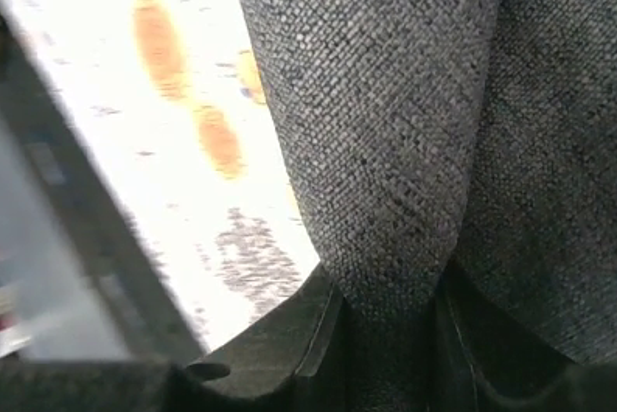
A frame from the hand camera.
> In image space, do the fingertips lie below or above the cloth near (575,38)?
below
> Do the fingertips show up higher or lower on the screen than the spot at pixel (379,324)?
higher
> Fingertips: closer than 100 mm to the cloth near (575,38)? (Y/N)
Y
